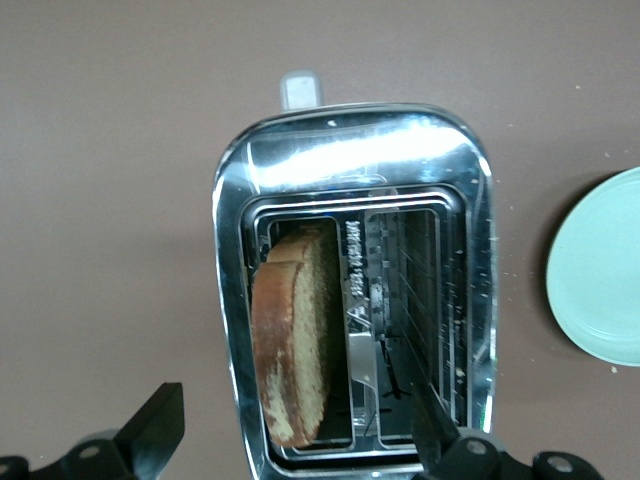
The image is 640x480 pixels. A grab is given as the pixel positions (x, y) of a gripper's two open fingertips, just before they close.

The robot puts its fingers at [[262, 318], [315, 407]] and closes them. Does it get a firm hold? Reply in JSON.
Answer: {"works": false, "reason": "too_narrow"}

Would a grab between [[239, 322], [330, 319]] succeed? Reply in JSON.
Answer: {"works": true}

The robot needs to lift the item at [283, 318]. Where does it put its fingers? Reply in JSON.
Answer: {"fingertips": [[244, 352], [329, 346]]}

